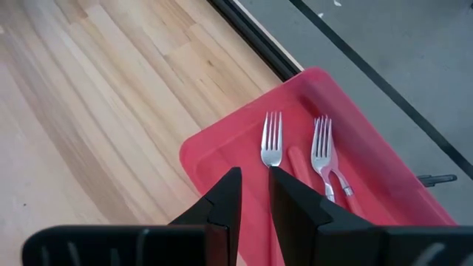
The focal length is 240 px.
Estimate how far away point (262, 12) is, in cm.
146.4
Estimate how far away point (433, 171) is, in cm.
125.0
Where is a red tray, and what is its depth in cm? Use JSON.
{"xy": [396, 200], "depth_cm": 27.4}
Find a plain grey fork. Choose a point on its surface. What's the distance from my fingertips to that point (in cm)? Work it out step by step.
Where the fingertips would meet: pixel (258, 175), depth ~ 10.9 cm
Plain grey fork: pixel (271, 139), depth ~ 29.7 cm
Ahead = object depth - fingertip depth = 29.7 - 10.9 = 18.8 cm
Right of the fingertips ~ 3.4 cm
Down from the fingertips ~ -1.2 cm
Distance = sqrt(ahead**2 + right**2 + down**2) = sqrt(18.8**2 + 3.4**2 + (-1.2)**2) = 19.1 cm
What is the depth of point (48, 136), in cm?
27.0
